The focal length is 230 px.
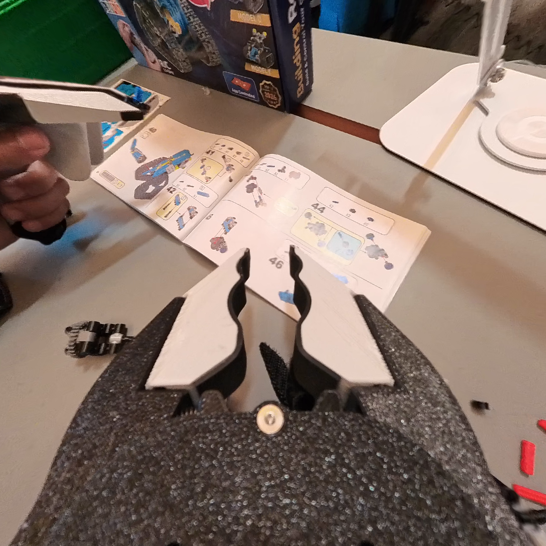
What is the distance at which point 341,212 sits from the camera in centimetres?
20.8

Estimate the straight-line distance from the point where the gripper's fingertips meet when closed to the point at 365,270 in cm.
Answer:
8.4

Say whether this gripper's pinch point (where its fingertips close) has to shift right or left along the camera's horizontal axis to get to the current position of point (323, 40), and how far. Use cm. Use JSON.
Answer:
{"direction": "right", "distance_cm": 7.5}

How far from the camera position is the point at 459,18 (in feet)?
4.74

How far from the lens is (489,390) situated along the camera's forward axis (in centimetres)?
14.3

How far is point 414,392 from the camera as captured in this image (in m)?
0.06

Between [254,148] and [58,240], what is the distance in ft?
0.80

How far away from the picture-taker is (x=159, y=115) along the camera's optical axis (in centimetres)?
31.6

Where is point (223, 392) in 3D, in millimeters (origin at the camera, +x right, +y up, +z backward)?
(-16, -37, -72)

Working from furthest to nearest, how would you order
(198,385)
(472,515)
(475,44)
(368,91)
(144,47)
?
(475,44) > (144,47) > (368,91) > (198,385) > (472,515)

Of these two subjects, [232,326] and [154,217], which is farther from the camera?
[154,217]

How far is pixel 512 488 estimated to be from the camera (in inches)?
4.90

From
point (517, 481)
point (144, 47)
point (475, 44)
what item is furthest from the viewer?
point (475, 44)

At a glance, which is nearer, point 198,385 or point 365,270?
point 198,385

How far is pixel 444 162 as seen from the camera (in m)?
0.21

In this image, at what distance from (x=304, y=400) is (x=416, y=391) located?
0.11 m

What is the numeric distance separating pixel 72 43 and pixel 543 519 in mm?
676

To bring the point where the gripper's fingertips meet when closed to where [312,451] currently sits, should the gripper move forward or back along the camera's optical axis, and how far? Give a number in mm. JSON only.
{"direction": "back", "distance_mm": 106}

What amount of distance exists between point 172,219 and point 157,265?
0.05 metres

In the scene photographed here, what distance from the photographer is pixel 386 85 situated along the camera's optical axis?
0.27m

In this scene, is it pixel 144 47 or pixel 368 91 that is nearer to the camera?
pixel 368 91

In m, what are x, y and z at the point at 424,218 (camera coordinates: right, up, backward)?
(0.131, 0.047, -0.197)

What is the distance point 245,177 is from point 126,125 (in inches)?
9.02

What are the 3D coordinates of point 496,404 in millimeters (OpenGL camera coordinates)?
(136, -80, -140)

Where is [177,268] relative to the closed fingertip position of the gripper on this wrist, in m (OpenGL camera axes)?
(-0.089, -0.011, -0.063)

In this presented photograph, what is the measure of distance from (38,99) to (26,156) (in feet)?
0.13

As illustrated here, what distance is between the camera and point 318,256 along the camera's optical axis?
19.5 cm
